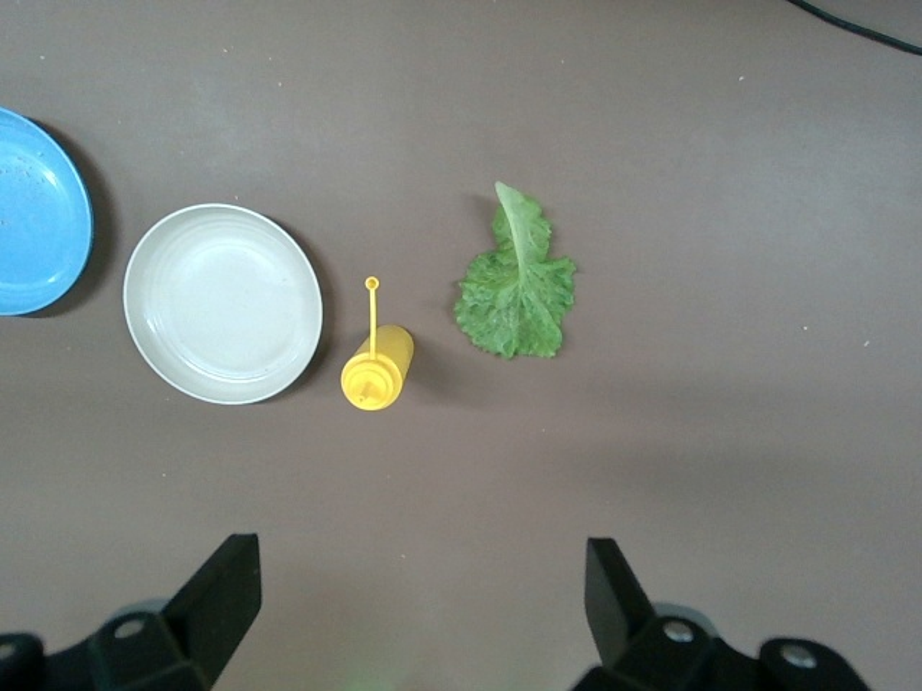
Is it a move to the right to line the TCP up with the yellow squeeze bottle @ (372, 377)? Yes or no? No
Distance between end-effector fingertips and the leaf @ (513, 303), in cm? 39.8
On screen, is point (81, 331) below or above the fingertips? Above
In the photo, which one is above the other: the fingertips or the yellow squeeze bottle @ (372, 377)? The yellow squeeze bottle @ (372, 377)
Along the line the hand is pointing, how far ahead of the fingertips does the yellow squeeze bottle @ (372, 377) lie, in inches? 10.4
